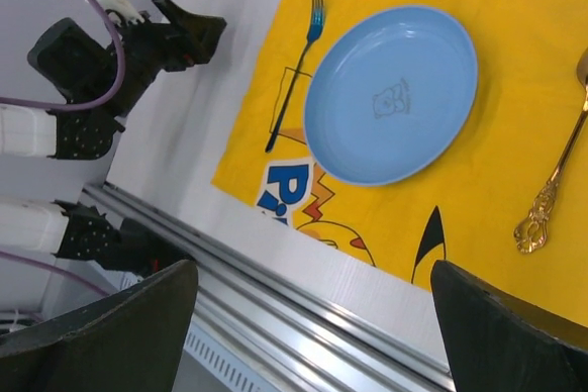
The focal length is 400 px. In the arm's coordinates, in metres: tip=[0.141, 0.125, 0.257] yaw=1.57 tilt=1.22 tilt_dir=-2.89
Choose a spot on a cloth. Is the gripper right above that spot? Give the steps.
Cloth: at (530, 21)
Spot straight below the gripper: (473, 297)
Offset right in the image ≈ 0.079 m
Offset up in the image ≈ 0.247 m
Image right, in the arm's axes = (cos(yaw), sin(yaw)) = (cos(1.57), sin(1.57)) = (0.001, 1.000)
Image up, in the arm's axes = (-sin(yaw), cos(yaw)) = (-1.000, 0.001)
Move = offset right * image right + offset up * image up = 0.079 * (0.001, 1.000) + 0.247 * (-1.000, 0.001) = (-0.247, 0.079) m
Target = tip + move = (0.141, 0.125) + (-0.247, 0.079) = (-0.106, 0.204) m
Distance to move = sqrt((-0.247)^2 + 0.079^2) = 0.259 m
Lined up (within 0.02 m)? 0.259 >= 0.02, so no
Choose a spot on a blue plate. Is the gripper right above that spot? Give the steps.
Blue plate: at (391, 93)
Spot straight below the gripper: (473, 297)
Offset right in the image ≈ -0.063 m
Offset up in the image ≈ 0.220 m
Image right, in the arm's axes = (cos(yaw), sin(yaw)) = (cos(1.57), sin(1.57)) = (0.001, 1.000)
Image up, in the arm's axes = (-sin(yaw), cos(yaw)) = (-1.000, 0.001)
Move = offset right * image right + offset up * image up = -0.063 * (0.001, 1.000) + 0.220 * (-1.000, 0.001) = (-0.220, -0.063) m
Target = tip + move = (0.141, 0.125) + (-0.220, -0.063) = (-0.079, 0.062) m
Distance to move = sqrt((-0.220)^2 + (-0.063)^2) = 0.229 m
Lined up (within 0.02 m)? 0.229 >= 0.02, so no
